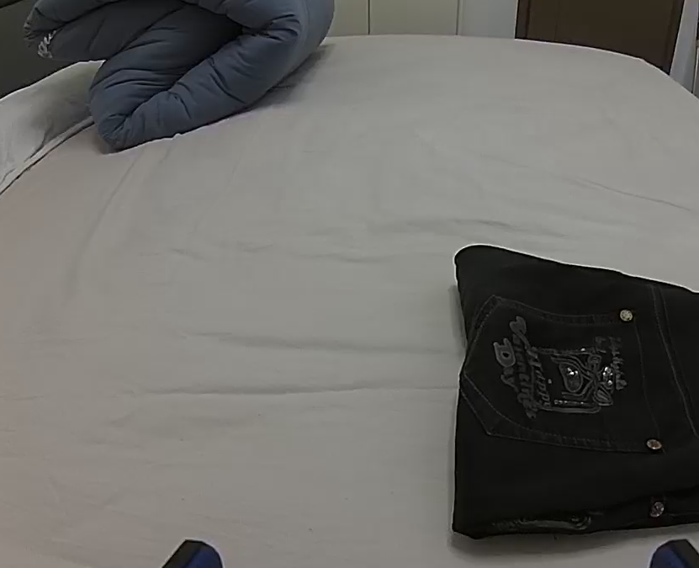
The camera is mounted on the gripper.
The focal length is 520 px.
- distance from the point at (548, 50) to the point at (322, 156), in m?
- Around 0.965 meters, point to point.
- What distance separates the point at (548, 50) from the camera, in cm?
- Around 129.6 centimeters.
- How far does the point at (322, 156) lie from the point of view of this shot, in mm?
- That's 713 millimeters.
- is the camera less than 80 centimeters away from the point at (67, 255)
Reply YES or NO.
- YES
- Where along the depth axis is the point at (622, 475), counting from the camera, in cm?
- Maybe 25.0 centimeters.
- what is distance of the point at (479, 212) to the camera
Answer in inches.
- About 21.6 inches.
